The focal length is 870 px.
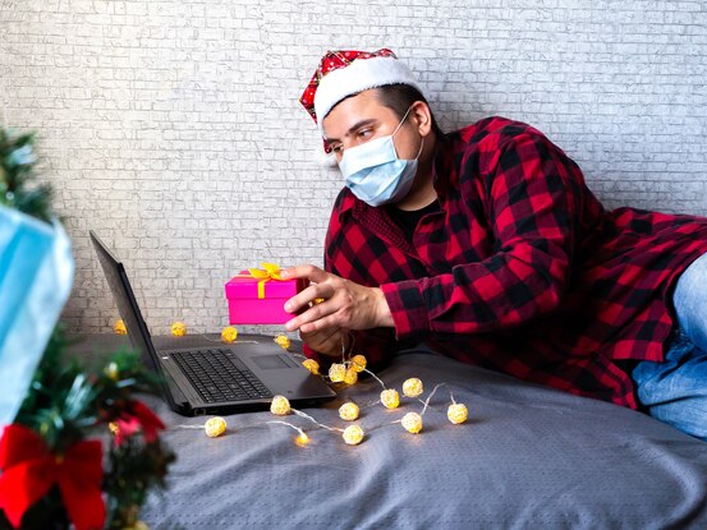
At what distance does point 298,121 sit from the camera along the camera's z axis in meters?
1.84

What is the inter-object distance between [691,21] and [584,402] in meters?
0.91

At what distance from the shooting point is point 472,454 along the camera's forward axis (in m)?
1.21

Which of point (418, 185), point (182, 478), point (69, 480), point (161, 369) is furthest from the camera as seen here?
point (418, 185)

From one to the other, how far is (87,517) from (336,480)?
2.27 ft

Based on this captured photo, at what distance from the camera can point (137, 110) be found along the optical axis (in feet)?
5.89

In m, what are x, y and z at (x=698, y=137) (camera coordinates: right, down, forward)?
(0.76, -0.28, 1.93)

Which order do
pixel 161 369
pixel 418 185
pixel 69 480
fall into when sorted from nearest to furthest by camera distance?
pixel 69 480, pixel 161 369, pixel 418 185

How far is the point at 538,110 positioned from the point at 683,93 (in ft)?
1.05

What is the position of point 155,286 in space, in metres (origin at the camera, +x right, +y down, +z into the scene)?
(-0.43, 0.05, 1.87)

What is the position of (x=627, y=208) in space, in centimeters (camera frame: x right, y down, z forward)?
(55, -11, 174)

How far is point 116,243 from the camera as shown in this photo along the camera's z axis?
185cm

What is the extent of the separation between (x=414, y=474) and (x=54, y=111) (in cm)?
111

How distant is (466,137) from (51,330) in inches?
51.9

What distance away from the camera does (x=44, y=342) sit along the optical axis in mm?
459

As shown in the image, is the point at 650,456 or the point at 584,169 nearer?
the point at 650,456

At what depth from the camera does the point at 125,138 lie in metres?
1.81

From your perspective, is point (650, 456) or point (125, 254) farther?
point (125, 254)

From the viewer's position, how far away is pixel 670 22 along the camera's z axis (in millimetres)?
1870

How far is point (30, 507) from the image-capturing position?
48cm

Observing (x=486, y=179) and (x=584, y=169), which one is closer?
(x=486, y=179)

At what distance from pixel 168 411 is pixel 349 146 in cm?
61

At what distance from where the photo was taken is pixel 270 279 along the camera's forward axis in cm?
143
